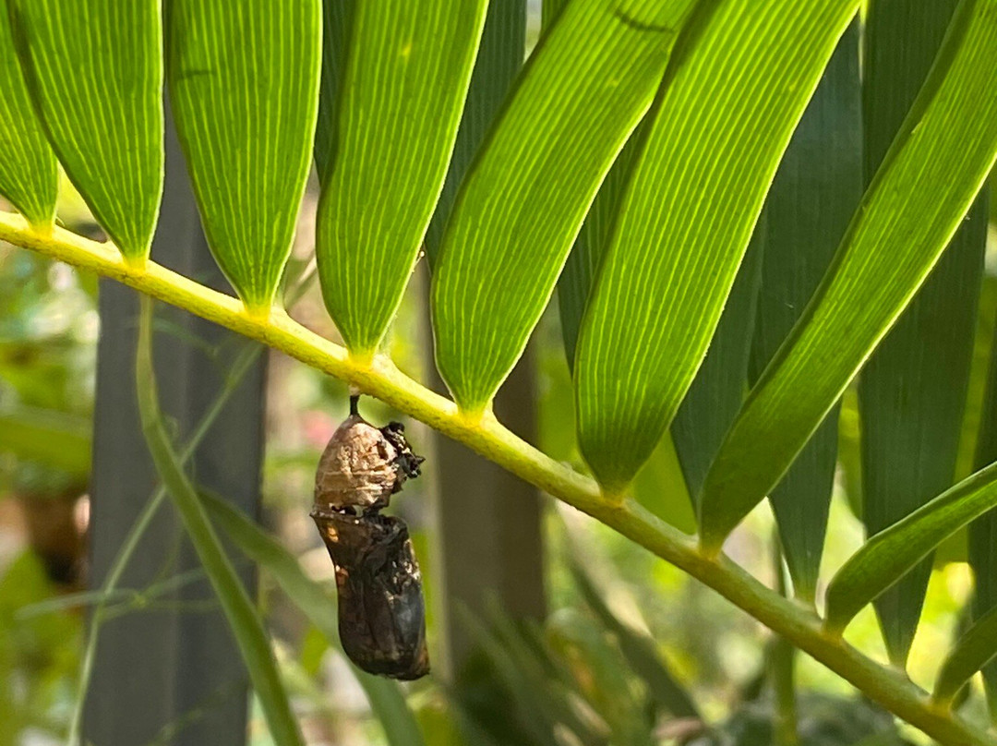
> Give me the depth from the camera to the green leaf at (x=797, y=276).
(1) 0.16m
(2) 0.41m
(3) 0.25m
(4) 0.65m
1
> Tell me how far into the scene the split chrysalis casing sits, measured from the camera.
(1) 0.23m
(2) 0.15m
2
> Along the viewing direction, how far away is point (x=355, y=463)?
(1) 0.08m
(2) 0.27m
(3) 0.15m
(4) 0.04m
3
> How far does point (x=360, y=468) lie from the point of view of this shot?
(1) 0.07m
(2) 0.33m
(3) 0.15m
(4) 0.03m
3
